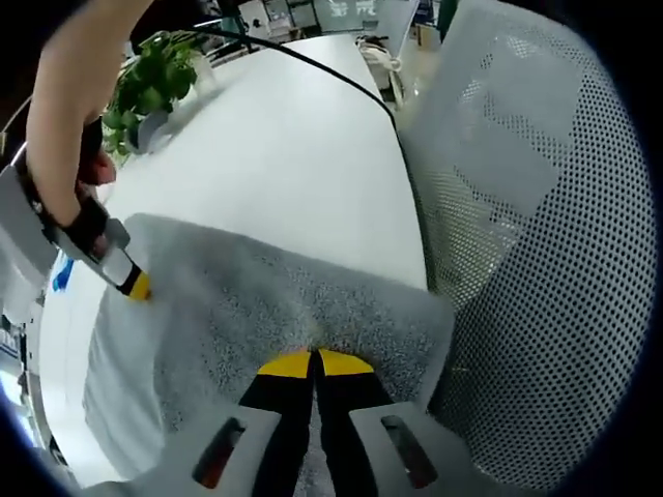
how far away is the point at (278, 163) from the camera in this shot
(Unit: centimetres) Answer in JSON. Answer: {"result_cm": 21.3}
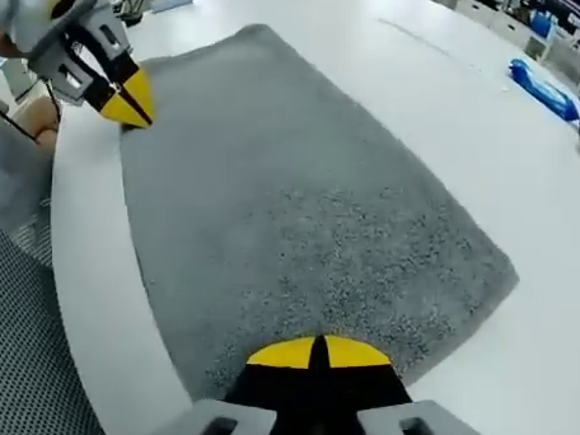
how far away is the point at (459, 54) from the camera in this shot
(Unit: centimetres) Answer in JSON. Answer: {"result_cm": 34.5}
